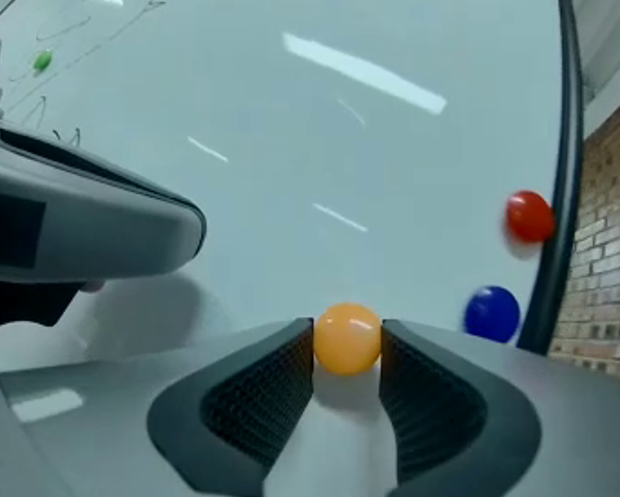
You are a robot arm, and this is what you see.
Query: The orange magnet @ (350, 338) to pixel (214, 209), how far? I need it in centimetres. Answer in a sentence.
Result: The actual distance between the orange magnet @ (350, 338) and pixel (214, 209) is close to 9.5 centimetres.
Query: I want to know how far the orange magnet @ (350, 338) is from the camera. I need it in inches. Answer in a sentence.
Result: Measured from the camera, the orange magnet @ (350, 338) is 4.5 inches away.
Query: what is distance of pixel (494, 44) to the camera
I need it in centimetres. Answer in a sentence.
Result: The distance between the lens and pixel (494, 44) is 14.3 centimetres.
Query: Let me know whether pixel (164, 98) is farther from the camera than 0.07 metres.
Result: yes
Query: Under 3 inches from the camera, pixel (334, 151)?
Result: no
